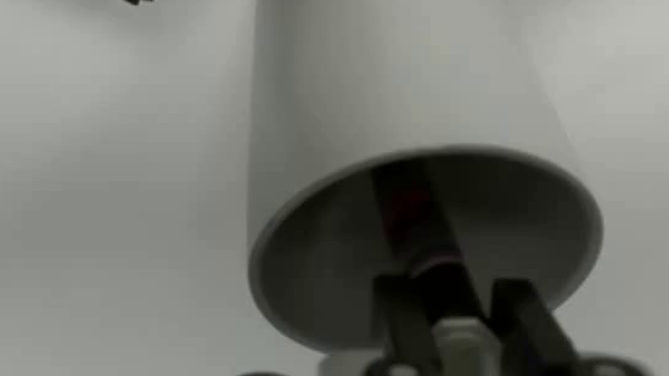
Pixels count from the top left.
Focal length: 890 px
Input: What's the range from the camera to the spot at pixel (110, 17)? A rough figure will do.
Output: about 12in
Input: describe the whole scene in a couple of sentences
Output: A pale cup fills the middle of the view with its open end toward the camera, against a plain light grey background. Dark gripper fingers come in from the bottom edge, with a dark stick-shaped object between them extending into the cup. The image is dim and somewhat blurry.
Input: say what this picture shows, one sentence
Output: A wrist camera view of dark gripper fingers with a dark marker-like object reaching into the open end of a pale cup.
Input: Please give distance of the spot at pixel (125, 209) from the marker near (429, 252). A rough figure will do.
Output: about 9in
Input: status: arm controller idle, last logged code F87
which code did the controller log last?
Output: The last logged code was F87.
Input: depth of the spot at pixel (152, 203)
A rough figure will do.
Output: about 15in
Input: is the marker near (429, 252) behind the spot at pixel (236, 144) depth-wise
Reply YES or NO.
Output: NO
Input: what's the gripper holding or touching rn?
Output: A dark marker-like object
